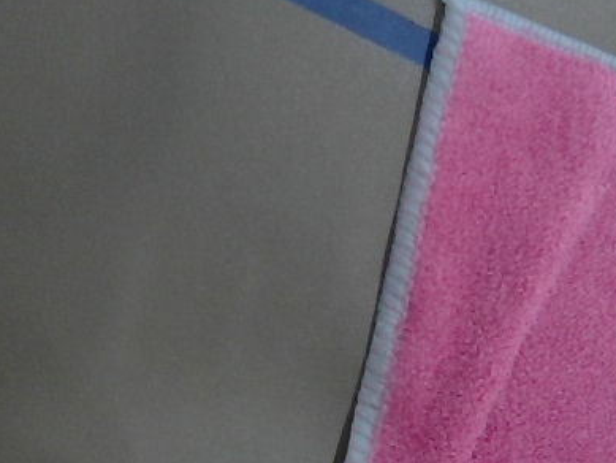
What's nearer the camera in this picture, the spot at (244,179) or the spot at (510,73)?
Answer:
That would be the spot at (244,179).
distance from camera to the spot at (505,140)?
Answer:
Depth: 7.9 inches.
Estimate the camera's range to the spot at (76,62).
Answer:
Close to 6.4 inches.
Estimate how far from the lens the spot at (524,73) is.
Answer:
Estimated at 8.0 inches.
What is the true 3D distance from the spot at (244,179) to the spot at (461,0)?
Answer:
They're about 3.1 inches apart.
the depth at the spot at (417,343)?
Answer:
7.5 inches.
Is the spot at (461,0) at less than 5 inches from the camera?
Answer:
No.
